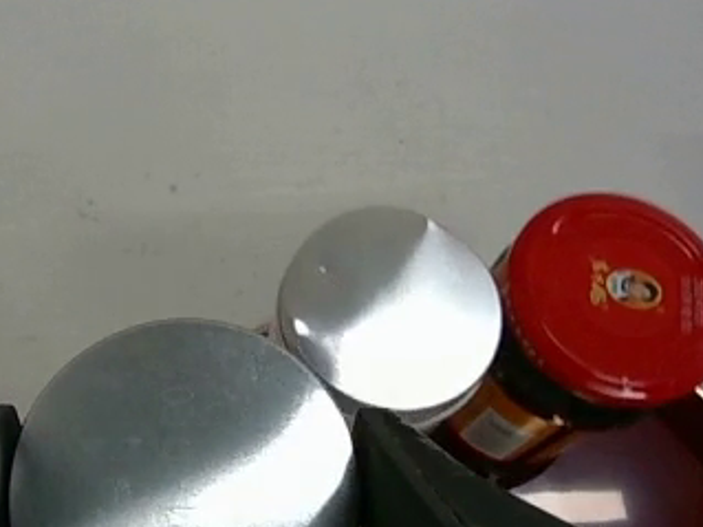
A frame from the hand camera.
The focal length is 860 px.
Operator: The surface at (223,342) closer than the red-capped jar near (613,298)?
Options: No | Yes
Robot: Yes
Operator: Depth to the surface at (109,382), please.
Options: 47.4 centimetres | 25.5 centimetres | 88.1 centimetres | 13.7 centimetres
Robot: 13.7 centimetres
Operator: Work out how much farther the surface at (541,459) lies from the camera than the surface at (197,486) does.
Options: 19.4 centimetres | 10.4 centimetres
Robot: 19.4 centimetres
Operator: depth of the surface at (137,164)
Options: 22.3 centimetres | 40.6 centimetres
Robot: 40.6 centimetres
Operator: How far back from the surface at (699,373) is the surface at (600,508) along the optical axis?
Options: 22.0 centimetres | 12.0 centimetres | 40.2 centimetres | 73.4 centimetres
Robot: 12.0 centimetres
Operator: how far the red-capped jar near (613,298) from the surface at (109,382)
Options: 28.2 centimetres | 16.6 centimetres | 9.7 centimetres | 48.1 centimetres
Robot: 16.6 centimetres
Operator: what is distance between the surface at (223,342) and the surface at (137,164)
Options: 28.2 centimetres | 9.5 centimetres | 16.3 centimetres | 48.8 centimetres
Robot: 28.2 centimetres
